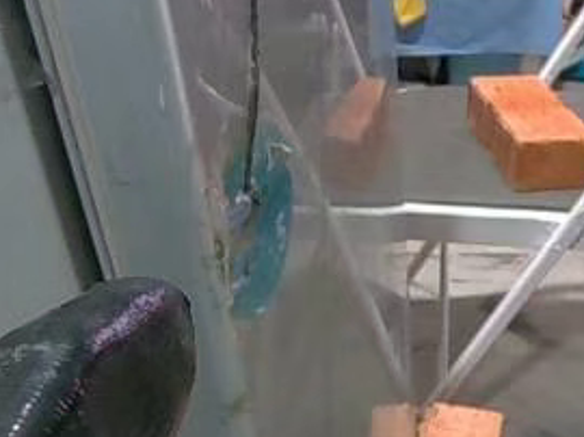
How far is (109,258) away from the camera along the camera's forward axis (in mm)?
285

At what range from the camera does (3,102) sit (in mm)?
253

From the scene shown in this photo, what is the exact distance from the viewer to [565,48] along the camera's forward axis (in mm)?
1233

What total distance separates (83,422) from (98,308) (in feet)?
0.05

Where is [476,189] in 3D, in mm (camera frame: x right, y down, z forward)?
(209, -33, 989)

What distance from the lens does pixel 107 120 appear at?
0.26 m

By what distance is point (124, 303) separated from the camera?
9.0cm

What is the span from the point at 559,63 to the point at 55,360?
1.26 m

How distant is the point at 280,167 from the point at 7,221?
0.13 metres

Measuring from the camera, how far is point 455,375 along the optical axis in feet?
3.38

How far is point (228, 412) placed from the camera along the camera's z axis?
0.33 m

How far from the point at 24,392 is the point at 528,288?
93.4 cm

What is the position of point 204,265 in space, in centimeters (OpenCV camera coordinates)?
(-2.8, 1.5, 28.9)

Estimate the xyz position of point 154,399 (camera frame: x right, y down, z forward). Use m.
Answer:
(-0.014, 0.018, 0.091)

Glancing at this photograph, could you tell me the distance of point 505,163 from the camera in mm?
1003

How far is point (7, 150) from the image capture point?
25.9cm
